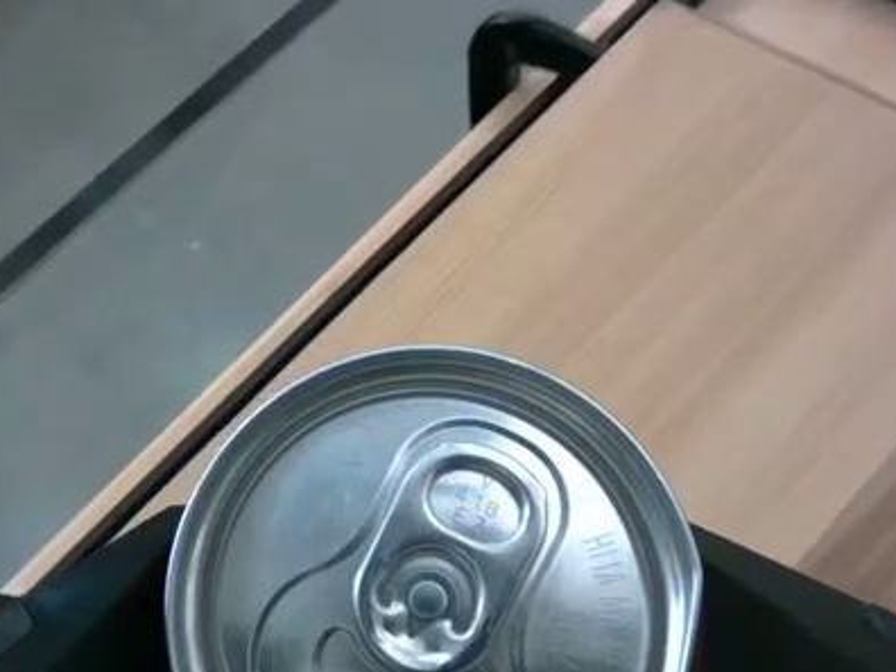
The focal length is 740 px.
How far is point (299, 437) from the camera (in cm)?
8.4
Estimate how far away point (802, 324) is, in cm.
28.2
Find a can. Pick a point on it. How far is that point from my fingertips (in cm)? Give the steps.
Where the fingertips would meet: at (420, 542), depth ≈ 11.0 cm
Can: at (433, 584), depth ≈ 7.8 cm
Ahead = object depth - fingertip depth = 7.8 - 11.0 = -3.2 cm
Right of the fingertips ≈ -0.2 cm
Down from the fingertips ≈ -0.1 cm
Straight-line distance = √(ahead² + right² + down²) = √((-3.2)² + (-0.2)² + (-0.1)²) = 3.2 cm
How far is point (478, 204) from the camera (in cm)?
32.6
